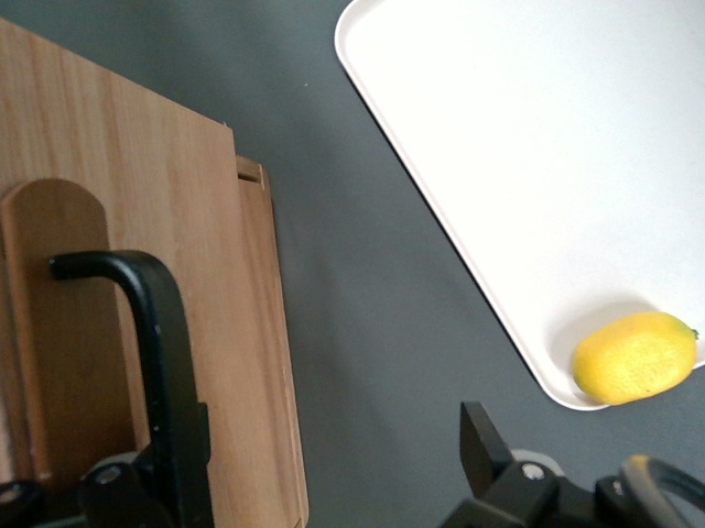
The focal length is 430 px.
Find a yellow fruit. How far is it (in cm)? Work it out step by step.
Pixel: (640, 356)
Edges: (620, 319), (652, 395)
Apparent span = √((652 − 620)² + (395 − 319)²) = 82 px
Physical span ≈ 5.3 cm
Distance from the camera = focal length × physical span / apparent span = 430 × 5.3 / 82 = 27.8 cm
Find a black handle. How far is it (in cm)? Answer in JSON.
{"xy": [150, 288], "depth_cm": 10.9}
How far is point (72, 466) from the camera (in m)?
0.119
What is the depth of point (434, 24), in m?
0.343
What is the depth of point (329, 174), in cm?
37.9
